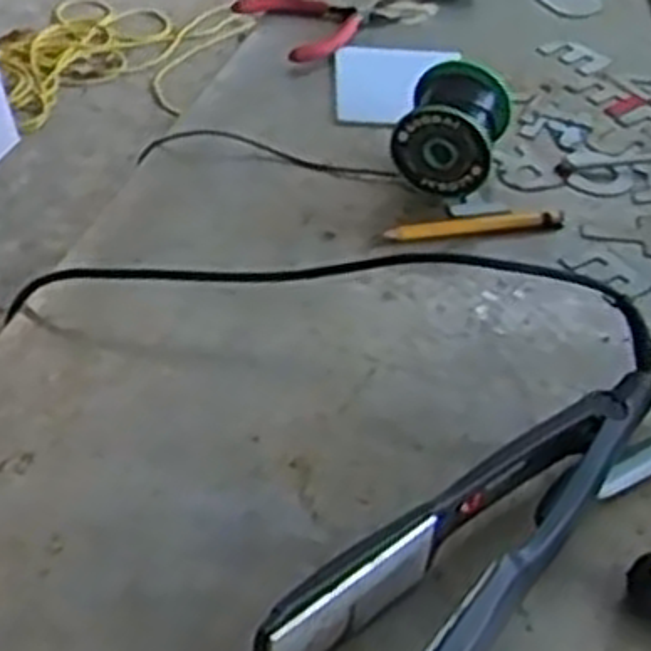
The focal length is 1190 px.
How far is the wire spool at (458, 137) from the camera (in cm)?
83.2
